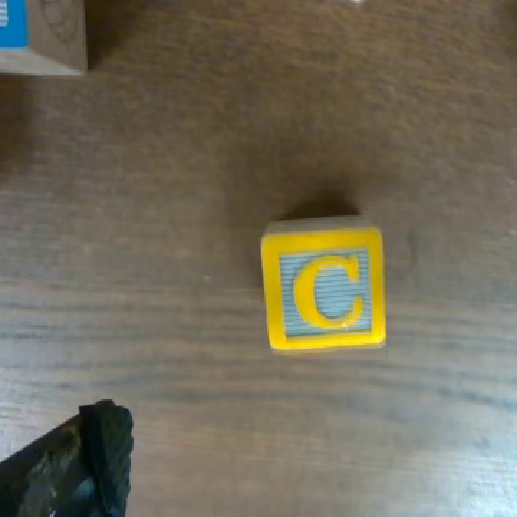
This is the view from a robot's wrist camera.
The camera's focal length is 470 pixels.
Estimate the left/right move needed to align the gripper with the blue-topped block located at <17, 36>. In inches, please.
Left by 2.6 in.
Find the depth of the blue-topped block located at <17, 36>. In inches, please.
4.1 in.
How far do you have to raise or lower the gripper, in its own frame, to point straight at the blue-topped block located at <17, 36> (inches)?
Up by 2.8 in.
